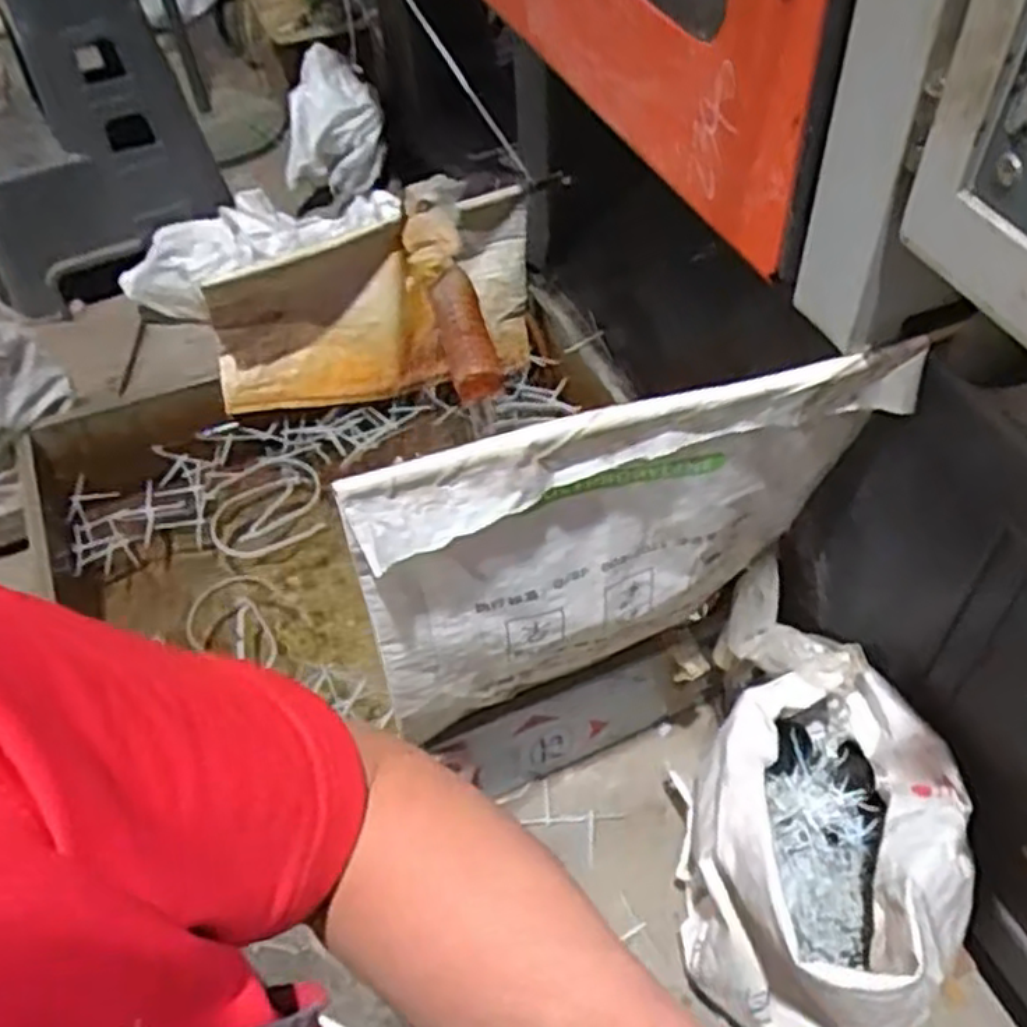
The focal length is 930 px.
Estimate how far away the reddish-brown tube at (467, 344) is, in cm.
116.1
